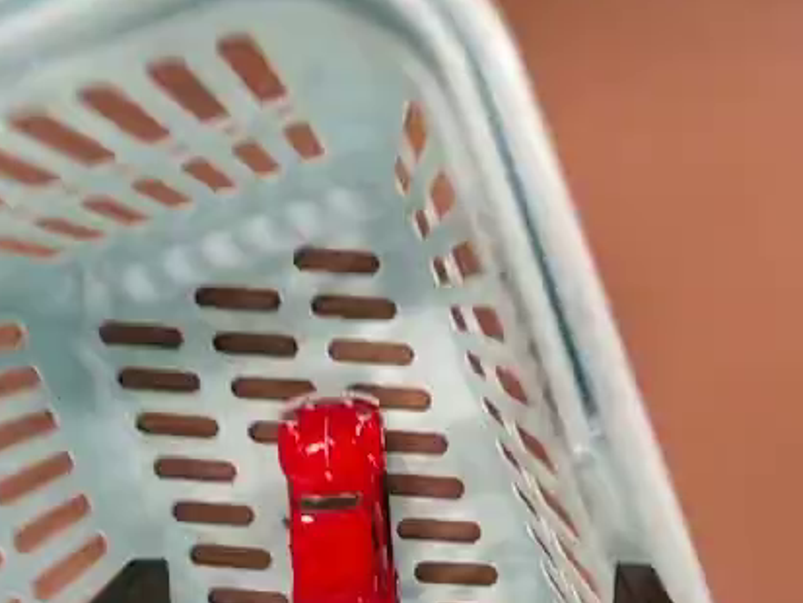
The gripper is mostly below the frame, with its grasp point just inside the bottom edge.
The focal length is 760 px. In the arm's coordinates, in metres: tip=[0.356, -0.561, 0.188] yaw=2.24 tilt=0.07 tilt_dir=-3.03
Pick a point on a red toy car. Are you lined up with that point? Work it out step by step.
Red toy car: at (331, 456)
Spot straight below the gripper: (410, 413)
Gap right in the image: about -0.031 m
Gap up in the image: about -0.011 m
Image right, in the arm's axes = (cos(yaw), sin(yaw)) = (cos(2.24), sin(2.24)) = (-0.620, 0.784)
Image up, in the arm's axes = (-sin(yaw), cos(yaw)) = (-0.784, -0.620)
Move = gap right * image right + gap up * image up = -0.031 * (-0.620, 0.784) + (-0.011) * (-0.784, -0.620) = (0.028, -0.017) m
Goal = tip + move = (0.356, -0.561) + (0.028, -0.017) = (0.384, -0.578) m
Distance to move = sqrt(0.028^2 + (-0.017)^2) = 0.033 m
Lined up (within 0.02 m)? 0.033 >= 0.02, so no
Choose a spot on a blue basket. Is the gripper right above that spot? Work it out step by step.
Blue basket: at (185, 162)
Spot straight below the gripper: (410, 413)
Gap right in the image: about -0.078 m
Gap up in the image: about 0.103 m
Image right, in the arm's axes = (cos(yaw), sin(yaw)) = (cos(2.24), sin(2.24)) = (-0.620, 0.784)
Image up, in the arm's axes = (-sin(yaw), cos(yaw)) = (-0.784, -0.620)
Move = gap right * image right + gap up * image up = -0.078 * (-0.620, 0.784) + 0.103 * (-0.784, -0.620) = (-0.032, -0.125) m
Goal = tip + move = (0.356, -0.561) + (-0.032, -0.125) = (0.324, -0.686) m
Distance to move = sqrt((-0.032)^2 + (-0.125)^2) = 0.129 m
Lined up (within 0.02 m)? 0.129 >= 0.02, so no
